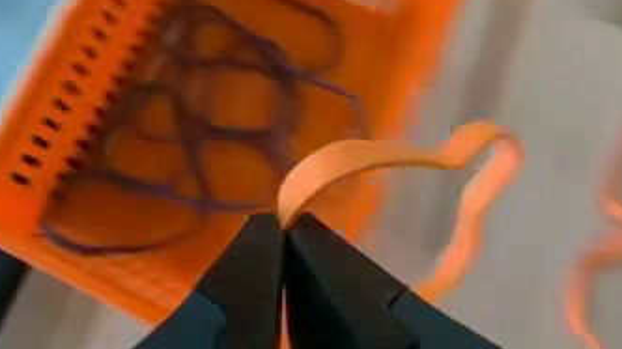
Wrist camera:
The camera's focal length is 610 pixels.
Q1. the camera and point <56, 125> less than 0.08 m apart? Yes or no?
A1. No.

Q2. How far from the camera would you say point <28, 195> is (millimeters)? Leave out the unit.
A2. 191

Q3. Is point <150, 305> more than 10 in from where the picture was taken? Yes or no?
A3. No.

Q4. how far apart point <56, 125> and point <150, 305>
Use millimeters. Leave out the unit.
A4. 74

